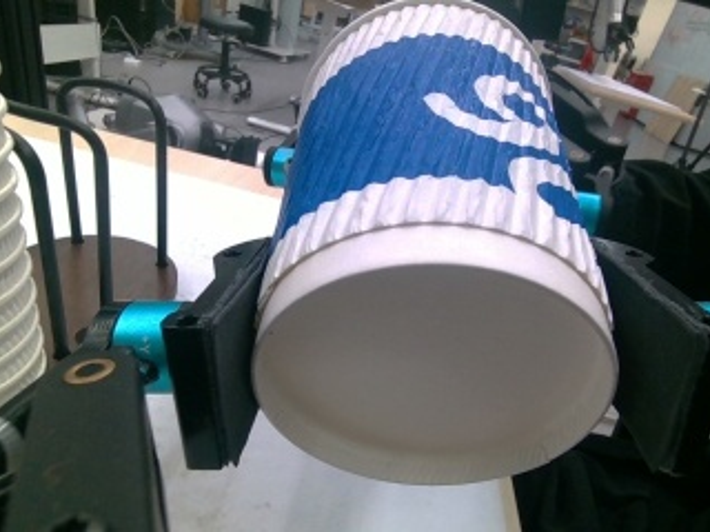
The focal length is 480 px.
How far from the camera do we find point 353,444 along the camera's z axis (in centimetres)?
8.8

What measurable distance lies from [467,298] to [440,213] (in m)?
0.01

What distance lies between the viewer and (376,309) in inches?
2.78

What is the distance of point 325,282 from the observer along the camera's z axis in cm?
6.9

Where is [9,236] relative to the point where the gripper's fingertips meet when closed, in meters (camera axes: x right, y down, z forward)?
(-0.159, -0.018, 0.093)

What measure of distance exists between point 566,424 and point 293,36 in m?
4.61

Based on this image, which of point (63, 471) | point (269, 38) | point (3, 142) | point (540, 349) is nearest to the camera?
point (63, 471)

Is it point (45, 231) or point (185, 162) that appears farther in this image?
point (185, 162)

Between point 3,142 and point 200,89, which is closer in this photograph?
point 3,142

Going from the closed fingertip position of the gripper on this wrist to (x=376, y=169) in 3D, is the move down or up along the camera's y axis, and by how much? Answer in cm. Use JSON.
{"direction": "up", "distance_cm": 2.3}

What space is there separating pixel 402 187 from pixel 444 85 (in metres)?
0.03

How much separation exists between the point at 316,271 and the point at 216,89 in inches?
136.19

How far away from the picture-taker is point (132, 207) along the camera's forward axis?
446mm

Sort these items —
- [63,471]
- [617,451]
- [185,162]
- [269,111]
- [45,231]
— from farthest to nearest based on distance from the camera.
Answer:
[269,111]
[185,162]
[617,451]
[45,231]
[63,471]

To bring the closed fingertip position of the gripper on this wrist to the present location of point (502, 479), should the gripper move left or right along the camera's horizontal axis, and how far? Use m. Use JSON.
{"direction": "right", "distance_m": 0.068}

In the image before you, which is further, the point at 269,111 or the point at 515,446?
the point at 269,111

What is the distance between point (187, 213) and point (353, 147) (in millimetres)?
398

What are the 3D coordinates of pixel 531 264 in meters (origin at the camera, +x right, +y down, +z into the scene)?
(0.025, 0.000, 0.067)

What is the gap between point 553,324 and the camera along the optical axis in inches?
2.71

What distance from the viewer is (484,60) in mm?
105

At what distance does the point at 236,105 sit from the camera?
3016 millimetres

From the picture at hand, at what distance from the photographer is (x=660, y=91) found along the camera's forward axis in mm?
3737

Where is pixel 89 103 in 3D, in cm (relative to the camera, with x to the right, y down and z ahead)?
(-124.9, -77.2, 232.7)

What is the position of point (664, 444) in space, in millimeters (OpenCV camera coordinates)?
(50, 29, 74)

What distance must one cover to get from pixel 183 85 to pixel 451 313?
336.2cm

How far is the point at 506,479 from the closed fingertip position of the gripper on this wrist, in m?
0.21

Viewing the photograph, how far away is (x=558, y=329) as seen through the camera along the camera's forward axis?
69mm
